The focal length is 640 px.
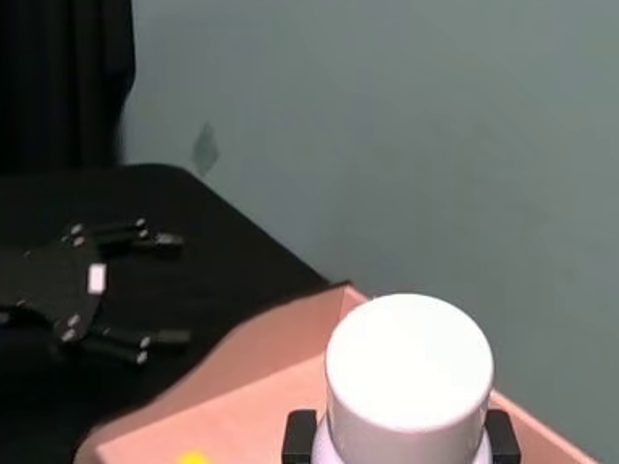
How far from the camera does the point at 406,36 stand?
0.569m

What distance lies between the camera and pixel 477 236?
21.43 inches

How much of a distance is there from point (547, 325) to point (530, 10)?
248 mm

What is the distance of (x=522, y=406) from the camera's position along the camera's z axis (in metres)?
0.538

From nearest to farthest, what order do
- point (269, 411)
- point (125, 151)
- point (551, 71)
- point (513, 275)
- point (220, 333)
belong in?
1. point (269, 411)
2. point (551, 71)
3. point (513, 275)
4. point (220, 333)
5. point (125, 151)

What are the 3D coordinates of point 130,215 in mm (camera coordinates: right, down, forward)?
(-215, -20, 792)

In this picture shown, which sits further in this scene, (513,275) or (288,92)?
(288,92)

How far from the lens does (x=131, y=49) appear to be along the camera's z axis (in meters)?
1.005

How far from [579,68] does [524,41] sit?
5.2 cm

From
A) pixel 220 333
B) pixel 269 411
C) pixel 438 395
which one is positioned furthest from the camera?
pixel 220 333

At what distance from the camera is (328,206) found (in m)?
0.702

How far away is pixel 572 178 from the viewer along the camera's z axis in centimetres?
46.2

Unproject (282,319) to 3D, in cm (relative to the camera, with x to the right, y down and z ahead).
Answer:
(-1.7, 5.5, 40.9)

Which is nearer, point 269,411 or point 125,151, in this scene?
point 269,411

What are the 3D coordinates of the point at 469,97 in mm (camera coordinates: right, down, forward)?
(135, -113, 525)

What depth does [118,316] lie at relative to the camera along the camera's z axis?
60.6 cm

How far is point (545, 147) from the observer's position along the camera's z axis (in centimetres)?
47.7

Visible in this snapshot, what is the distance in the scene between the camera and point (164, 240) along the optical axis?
445 millimetres

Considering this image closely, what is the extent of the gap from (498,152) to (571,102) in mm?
76

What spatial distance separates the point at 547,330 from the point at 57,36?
801 mm

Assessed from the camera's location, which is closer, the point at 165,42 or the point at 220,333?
the point at 220,333

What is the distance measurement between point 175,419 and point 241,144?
49.2 cm

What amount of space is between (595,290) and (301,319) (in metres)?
0.226
